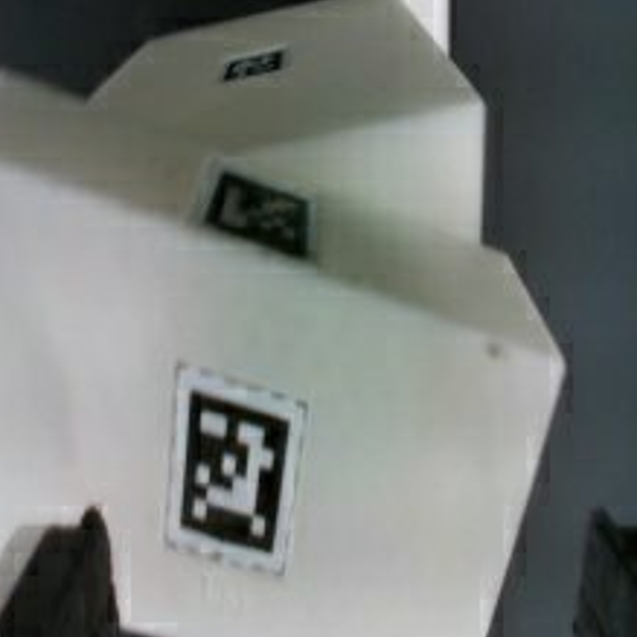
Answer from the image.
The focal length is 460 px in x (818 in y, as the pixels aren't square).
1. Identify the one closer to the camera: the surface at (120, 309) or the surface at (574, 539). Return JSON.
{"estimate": "surface at (120, 309)"}
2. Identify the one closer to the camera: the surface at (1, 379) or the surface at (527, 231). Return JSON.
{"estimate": "surface at (1, 379)"}
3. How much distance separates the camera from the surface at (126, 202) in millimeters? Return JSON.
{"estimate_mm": 84}
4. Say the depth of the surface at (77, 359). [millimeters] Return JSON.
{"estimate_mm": 90}
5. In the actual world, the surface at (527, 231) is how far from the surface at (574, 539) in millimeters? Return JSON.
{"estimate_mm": 139}
